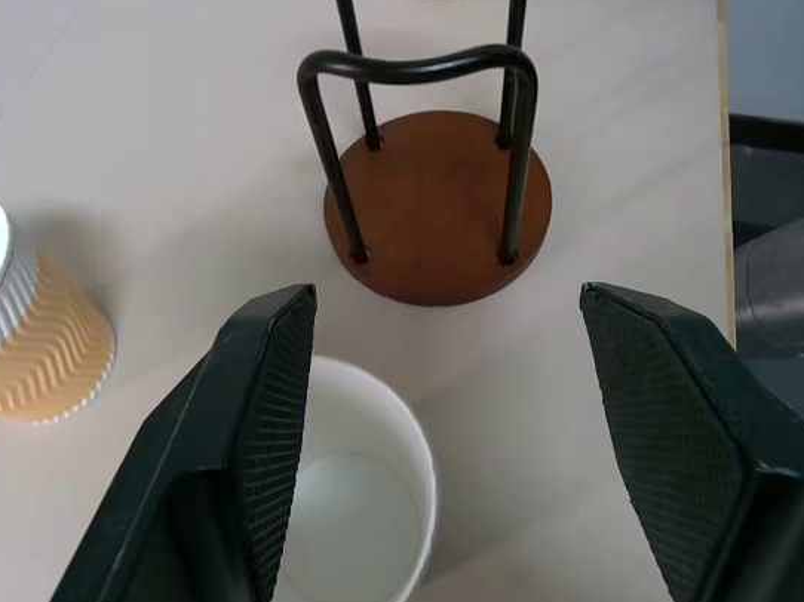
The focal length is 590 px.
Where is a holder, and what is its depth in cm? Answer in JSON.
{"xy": [450, 190], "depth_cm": 27.2}
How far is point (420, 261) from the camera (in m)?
0.256
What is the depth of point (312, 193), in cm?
28.8
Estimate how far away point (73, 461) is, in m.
0.240
